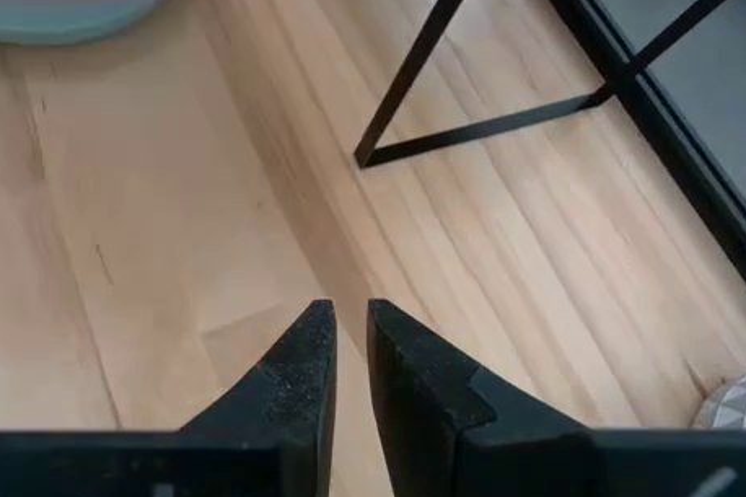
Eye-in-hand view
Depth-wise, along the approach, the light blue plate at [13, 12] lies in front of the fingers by 9 inches.
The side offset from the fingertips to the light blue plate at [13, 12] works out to 7 inches left.
